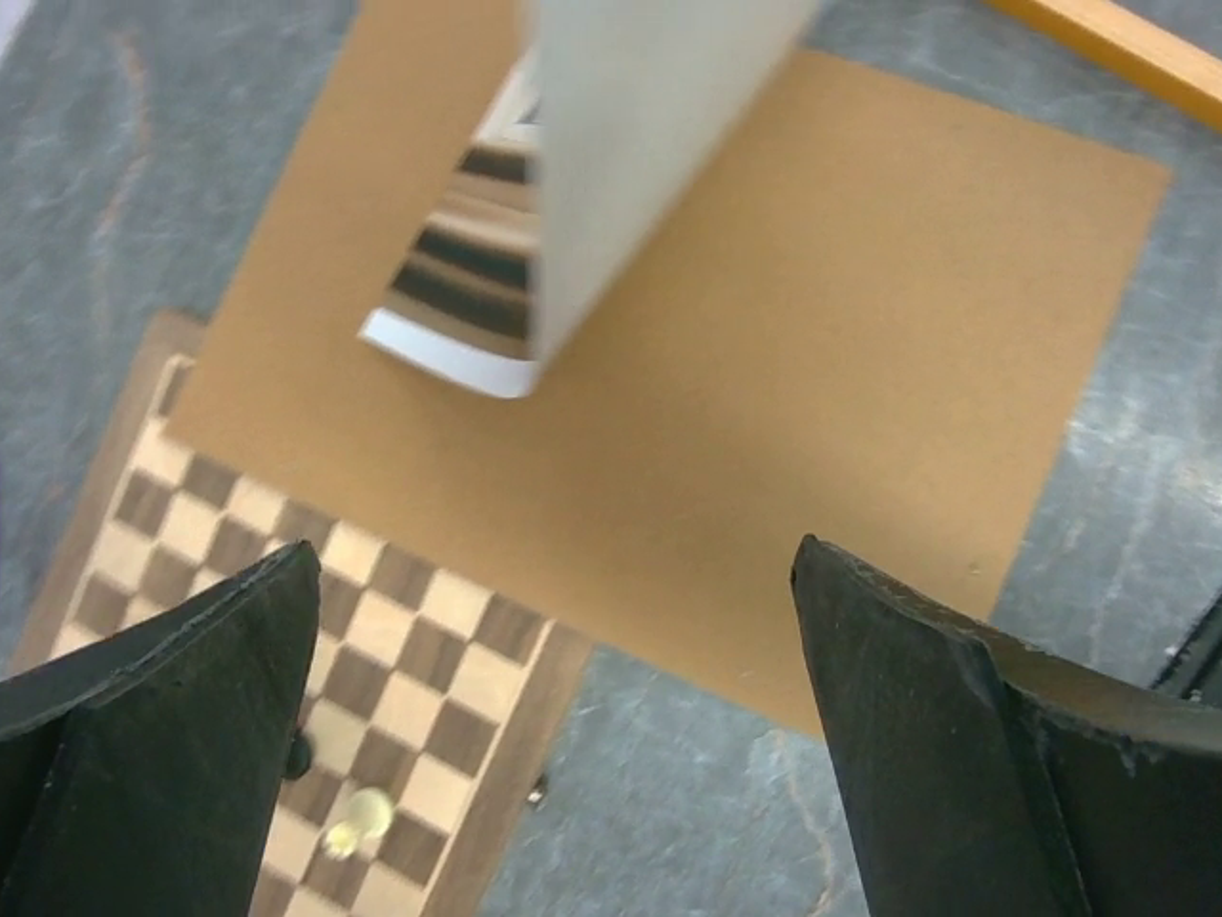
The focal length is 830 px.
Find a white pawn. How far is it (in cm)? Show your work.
Pixel: (367, 822)
Endpoints: (336, 859), (383, 792)
Size in pixels = sqrt((383 - 336)^2 + (859 - 792)^2) = 82 px
Actual size ≈ 3.8 cm
Distance from the camera = focal length * actual size / size in pixels = 830 * 3.8 / 82 = 38.5 cm
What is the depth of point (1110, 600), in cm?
37.5
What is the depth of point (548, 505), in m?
0.398
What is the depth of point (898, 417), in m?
0.379
